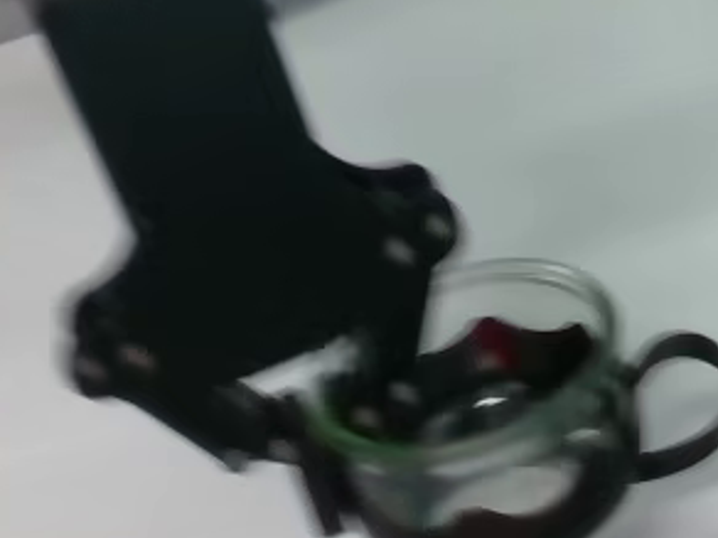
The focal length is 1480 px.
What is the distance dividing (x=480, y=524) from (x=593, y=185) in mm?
179

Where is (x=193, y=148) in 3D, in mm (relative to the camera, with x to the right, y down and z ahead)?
(-32, -24, 294)

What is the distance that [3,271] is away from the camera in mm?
563

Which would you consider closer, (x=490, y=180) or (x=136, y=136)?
(x=136, y=136)

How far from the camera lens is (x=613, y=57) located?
21.71 inches

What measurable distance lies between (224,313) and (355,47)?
1.025 feet

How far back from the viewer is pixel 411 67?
58.8cm

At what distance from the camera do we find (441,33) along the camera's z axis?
60.2 centimetres

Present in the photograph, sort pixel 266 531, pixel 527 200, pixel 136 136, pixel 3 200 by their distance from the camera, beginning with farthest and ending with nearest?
pixel 3 200, pixel 527 200, pixel 266 531, pixel 136 136

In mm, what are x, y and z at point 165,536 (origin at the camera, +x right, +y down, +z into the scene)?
(-54, 75, 438)

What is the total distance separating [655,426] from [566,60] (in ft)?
0.633

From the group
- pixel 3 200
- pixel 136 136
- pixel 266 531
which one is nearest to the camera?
pixel 136 136

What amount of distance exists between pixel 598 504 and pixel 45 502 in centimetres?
18.6

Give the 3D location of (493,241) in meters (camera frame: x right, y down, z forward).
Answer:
(0.044, -0.009, 0.492)

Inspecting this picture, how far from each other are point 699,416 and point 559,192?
0.380 ft

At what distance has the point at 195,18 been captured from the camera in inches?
10.83

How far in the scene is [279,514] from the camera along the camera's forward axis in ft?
1.412

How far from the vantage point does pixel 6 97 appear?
0.664m

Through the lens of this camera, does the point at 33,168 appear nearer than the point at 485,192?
No

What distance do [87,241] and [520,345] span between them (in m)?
0.231

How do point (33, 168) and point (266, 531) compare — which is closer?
point (266, 531)

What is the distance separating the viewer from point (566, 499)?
0.350m

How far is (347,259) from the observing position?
318 millimetres
